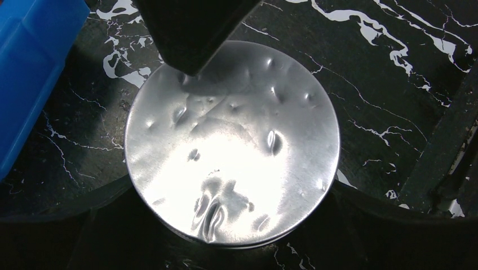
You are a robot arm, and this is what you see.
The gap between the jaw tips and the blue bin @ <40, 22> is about 12.6cm.
